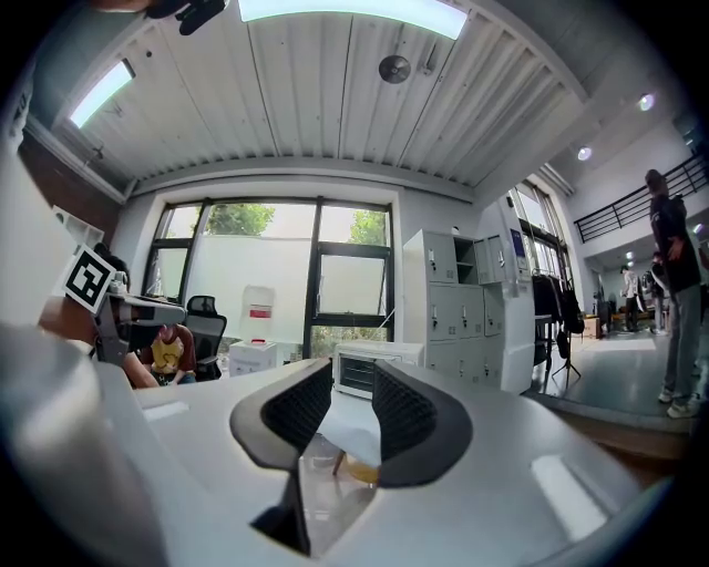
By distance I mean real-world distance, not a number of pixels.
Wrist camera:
Distance (point x=242, y=369, point x=456, y=297)	5.7 feet.
sensor-to-point x=321, y=354 distance	5.6 feet.
more remote of point x=242, y=369 and point x=412, y=243	Point x=412, y=243.
3D dist point x=276, y=162 to point x=265, y=267	3.9 feet.
measured distance point x=362, y=288 to point x=412, y=243	2.6 feet.
range to point x=362, y=288	6.4 feet.
point x=456, y=297 range from camera	3.9 feet.
point x=276, y=162 depth estimate	5.1 feet.
